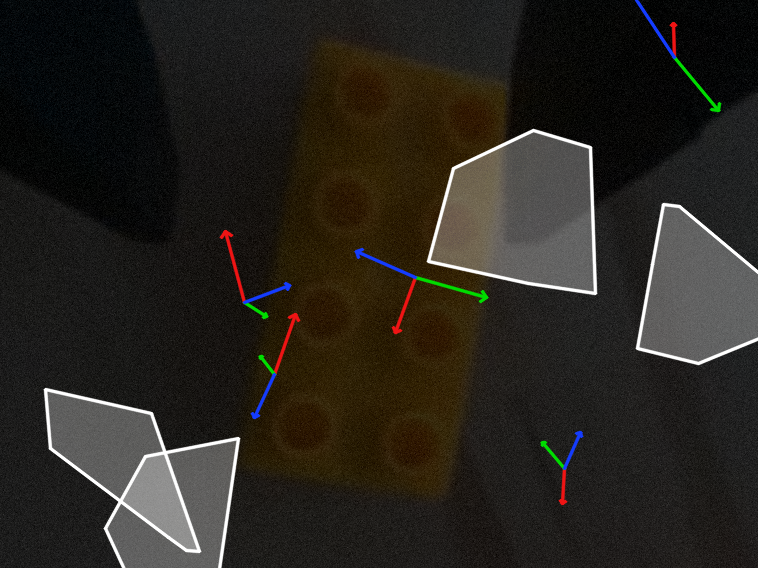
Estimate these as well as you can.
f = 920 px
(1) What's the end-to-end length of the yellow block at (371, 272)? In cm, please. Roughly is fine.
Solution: It measures roughly 6 centimetres.
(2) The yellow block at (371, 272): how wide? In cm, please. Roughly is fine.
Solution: I'd say 3 centimetres.
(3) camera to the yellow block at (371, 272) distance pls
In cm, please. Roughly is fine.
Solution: Close to 14 centimetres.
